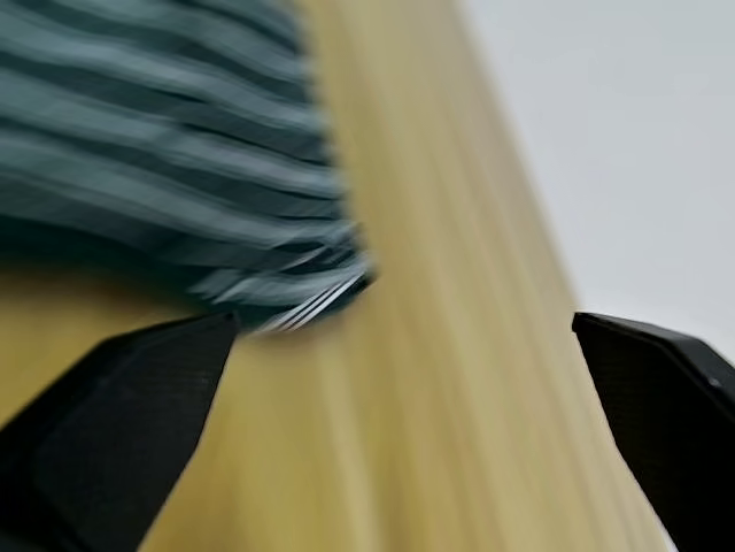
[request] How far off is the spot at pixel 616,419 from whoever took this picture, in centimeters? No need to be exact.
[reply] 8 cm
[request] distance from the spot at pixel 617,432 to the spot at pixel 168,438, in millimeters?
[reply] 98 mm
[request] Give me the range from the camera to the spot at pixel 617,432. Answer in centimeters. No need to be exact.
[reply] 8 cm
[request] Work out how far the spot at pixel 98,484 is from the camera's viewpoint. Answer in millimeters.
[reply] 53 mm
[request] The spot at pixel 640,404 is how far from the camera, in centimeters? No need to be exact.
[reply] 7 cm
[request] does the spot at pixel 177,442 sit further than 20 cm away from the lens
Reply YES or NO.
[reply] NO
